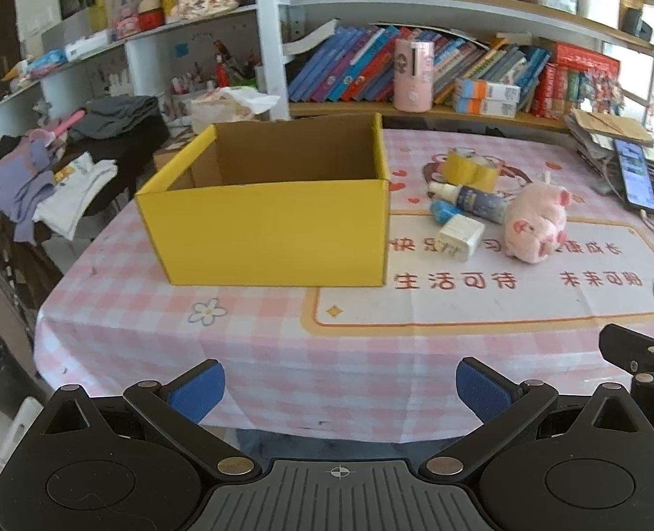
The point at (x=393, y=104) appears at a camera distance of 0.74 meters.
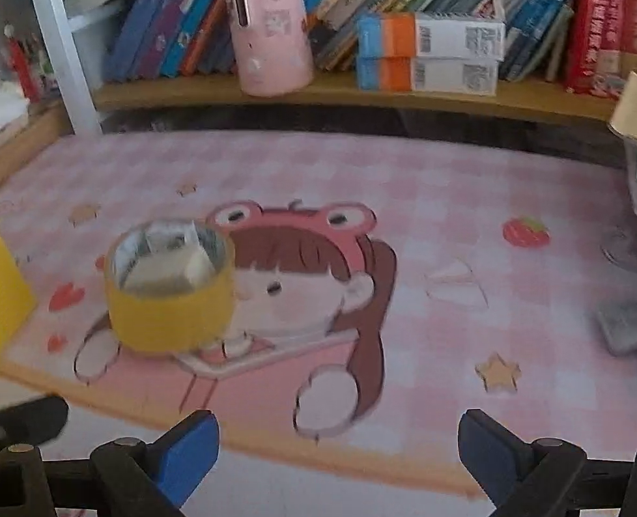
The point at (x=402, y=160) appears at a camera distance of 0.45 meters.
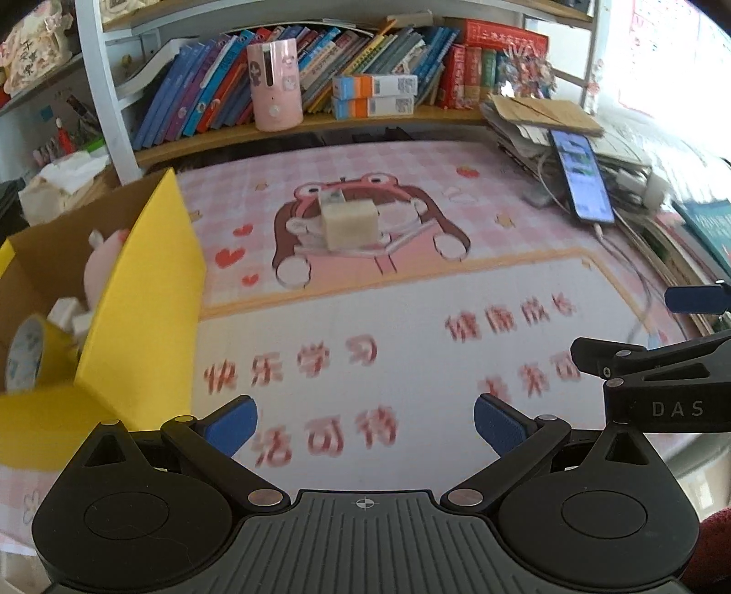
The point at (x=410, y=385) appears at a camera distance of 0.24 meters.
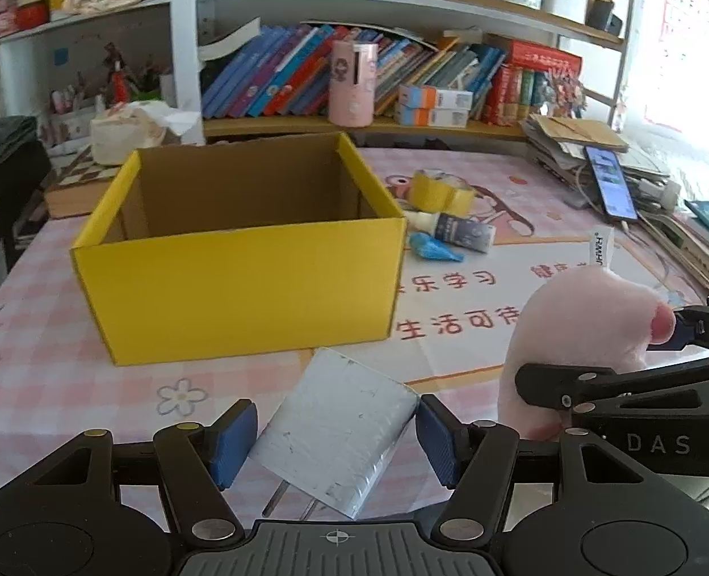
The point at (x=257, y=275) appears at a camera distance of 0.29 meters.
